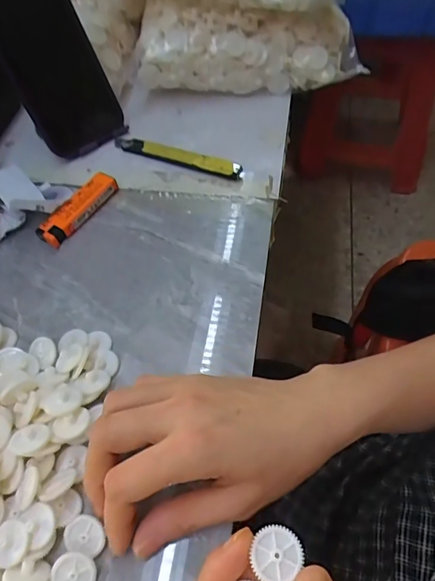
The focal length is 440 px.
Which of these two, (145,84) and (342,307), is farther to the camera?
(342,307)

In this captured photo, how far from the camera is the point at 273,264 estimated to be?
3.972 feet

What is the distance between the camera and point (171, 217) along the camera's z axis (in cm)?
37.6

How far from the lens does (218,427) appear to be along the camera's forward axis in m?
0.216

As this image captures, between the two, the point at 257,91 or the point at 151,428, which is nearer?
the point at 151,428

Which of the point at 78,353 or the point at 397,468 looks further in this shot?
the point at 397,468

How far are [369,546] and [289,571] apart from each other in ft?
0.485

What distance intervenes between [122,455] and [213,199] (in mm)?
232

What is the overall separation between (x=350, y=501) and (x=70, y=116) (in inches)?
16.37

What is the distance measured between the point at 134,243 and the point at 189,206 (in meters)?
0.059

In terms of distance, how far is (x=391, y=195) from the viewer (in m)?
1.474

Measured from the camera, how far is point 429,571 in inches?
10.14

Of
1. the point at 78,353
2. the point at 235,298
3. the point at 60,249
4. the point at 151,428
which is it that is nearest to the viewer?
the point at 151,428

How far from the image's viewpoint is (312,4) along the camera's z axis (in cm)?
41.1

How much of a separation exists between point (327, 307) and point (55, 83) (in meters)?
0.968

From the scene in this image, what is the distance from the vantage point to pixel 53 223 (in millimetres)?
365

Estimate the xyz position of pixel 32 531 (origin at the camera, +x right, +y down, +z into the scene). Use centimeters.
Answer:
(-9.6, 12.5, 22.8)

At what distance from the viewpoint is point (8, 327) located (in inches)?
12.71

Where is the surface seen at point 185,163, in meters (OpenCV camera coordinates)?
(-0.029, -0.117, 0.404)

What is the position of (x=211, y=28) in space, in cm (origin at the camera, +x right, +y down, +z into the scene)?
(-0.6, -26.2, 44.0)

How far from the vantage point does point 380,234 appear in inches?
53.28

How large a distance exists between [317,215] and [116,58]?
0.986 metres

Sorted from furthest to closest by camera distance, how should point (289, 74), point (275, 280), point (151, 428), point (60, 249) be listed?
point (275, 280), point (289, 74), point (60, 249), point (151, 428)
